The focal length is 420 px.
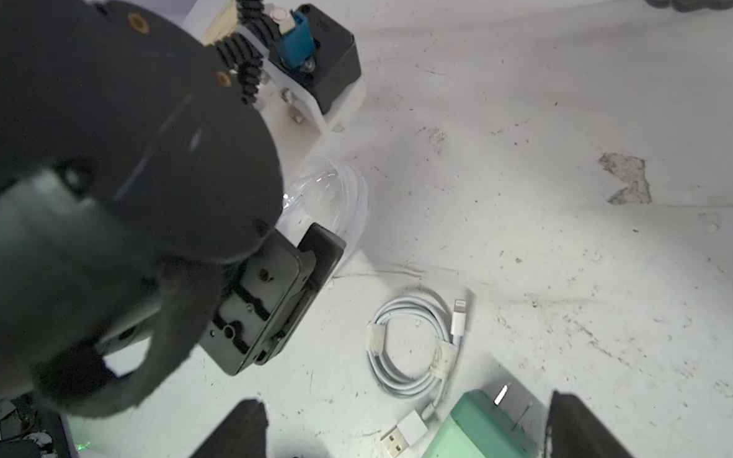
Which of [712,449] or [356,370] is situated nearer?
[712,449]

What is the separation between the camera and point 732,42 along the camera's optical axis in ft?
0.662

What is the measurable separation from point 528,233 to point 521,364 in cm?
6.8

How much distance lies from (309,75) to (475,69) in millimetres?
154

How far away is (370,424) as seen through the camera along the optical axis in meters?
0.271

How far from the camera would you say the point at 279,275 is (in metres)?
0.188

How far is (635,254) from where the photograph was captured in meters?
0.210

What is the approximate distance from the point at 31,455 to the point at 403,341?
1.193ft

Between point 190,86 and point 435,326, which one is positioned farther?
point 435,326

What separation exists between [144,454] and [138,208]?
0.365 m

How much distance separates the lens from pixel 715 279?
0.622 ft

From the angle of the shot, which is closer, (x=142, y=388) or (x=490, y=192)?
(x=142, y=388)

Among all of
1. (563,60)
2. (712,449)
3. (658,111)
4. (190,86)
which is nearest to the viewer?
(190,86)

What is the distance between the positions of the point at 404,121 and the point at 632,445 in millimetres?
225

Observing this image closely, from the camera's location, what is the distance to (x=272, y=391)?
31.7 centimetres

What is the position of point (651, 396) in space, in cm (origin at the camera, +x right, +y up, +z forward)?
(13.6, -7.4, 19.7)

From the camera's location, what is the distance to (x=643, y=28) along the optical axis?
0.227m

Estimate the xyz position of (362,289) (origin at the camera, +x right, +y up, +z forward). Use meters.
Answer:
(-0.001, -0.037, 0.295)

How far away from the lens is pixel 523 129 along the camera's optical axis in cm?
25.6

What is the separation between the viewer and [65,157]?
0.072 meters

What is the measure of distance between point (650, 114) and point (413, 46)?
0.176 metres

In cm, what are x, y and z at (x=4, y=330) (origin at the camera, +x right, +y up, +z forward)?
(-6.8, -1.7, 8.7)

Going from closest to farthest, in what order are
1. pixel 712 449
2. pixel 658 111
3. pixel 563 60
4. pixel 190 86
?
pixel 190 86 → pixel 712 449 → pixel 658 111 → pixel 563 60
